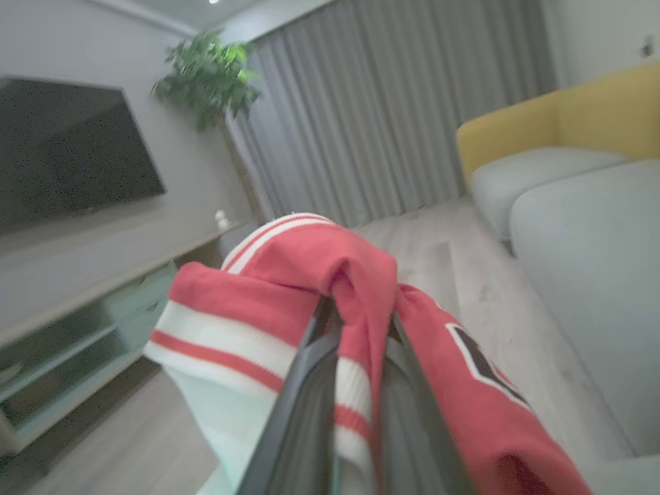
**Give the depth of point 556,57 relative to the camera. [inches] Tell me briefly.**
Point 556,57 appears at a camera distance of 110.4 in.

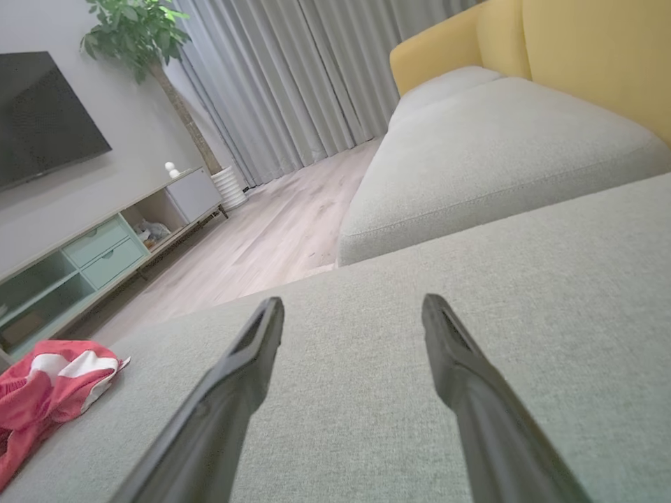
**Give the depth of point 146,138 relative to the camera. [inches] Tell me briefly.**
Point 146,138 appears at a camera distance of 122.5 in.

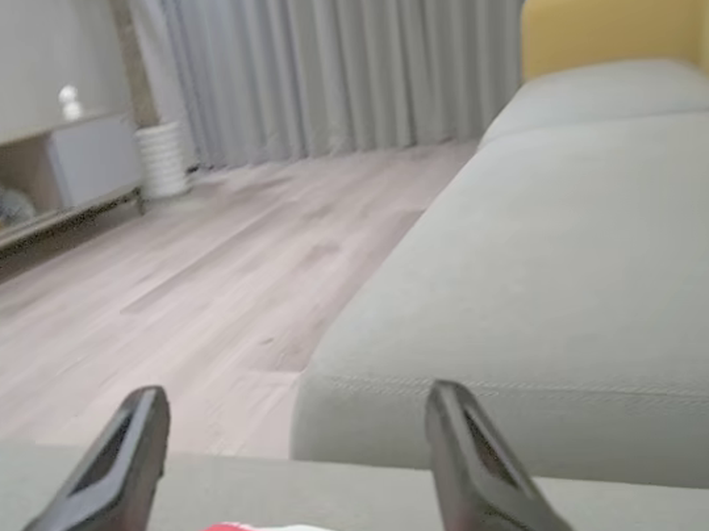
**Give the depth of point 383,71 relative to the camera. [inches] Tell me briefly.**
Point 383,71 appears at a camera distance of 145.4 in.

